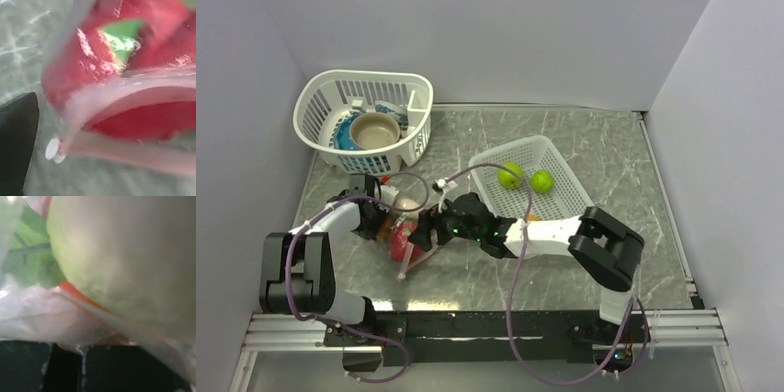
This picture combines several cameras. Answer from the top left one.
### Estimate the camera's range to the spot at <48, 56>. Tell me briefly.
0.344 m, roughly.

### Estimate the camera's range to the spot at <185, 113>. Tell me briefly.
0.201 m, roughly.

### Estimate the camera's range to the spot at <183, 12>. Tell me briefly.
0.171 m, roughly.

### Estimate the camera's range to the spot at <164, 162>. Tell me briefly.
0.257 m, roughly.

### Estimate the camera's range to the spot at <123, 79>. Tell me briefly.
0.178 m, roughly.

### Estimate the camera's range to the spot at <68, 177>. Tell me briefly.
0.307 m, roughly.

